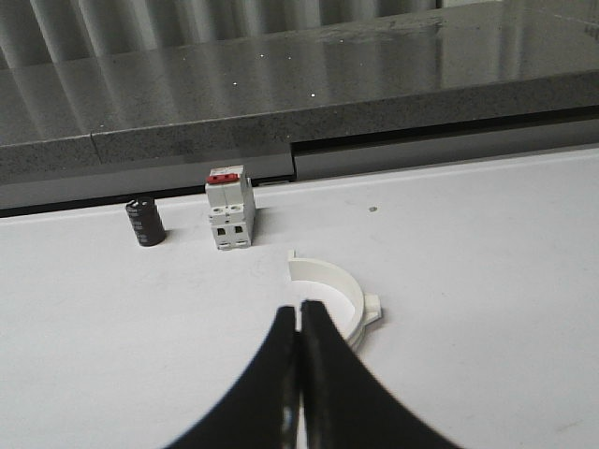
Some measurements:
<question>What is the maximum extent of the black cylinder? Roughly is fine.</question>
<answer>0.05 metres</answer>
<question>How long is the red switch physically? Roughly is fine.</question>
<answer>0.08 metres</answer>
<question>For a 0.07 metres opening, is the black cylinder narrow enough? True or false?</question>
<answer>true</answer>
<question>What distance is there between the red switch at (230, 208) and the black cylinder at (145, 223)? Roughly is fine.</question>
<answer>0.10 metres</answer>
